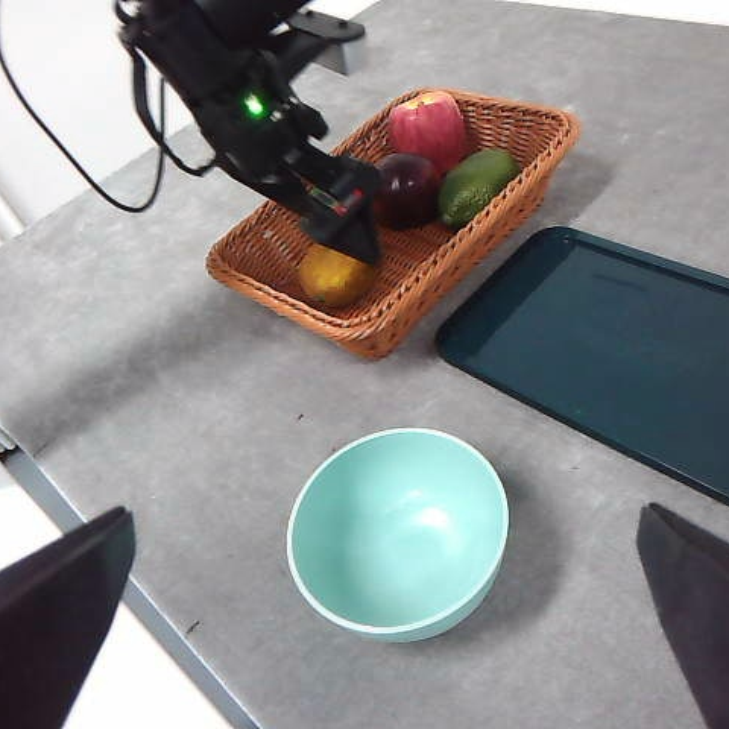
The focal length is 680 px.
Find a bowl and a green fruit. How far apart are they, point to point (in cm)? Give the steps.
Bowl: pixel (398, 524), depth ≈ 41.5 cm
Green fruit: pixel (480, 178), depth ≈ 53.8 cm
Offset in the image plane ≈ 25.2 cm
Depth offset = 53.8 - 41.5 = 12.3 cm
Distance = √(offset in the image plane² + depth offset²) = √(25.2² + 12.3²) = 28.0 cm
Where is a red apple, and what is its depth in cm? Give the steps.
Position in the image: (426, 125)
Edge pixels: (397, 150), (462, 120)
Apparent span = √((462 - 397)² + (150 - 120)²) = 72 px
True span ≈ 6.1 cm
Distance = focal length · true span / apparent span = 680 · 6.1 / 72 = 57.6 cm
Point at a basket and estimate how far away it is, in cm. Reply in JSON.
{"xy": [257, 258], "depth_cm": 58.8}
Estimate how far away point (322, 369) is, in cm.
52.7
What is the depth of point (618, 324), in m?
0.484
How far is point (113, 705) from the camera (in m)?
0.392
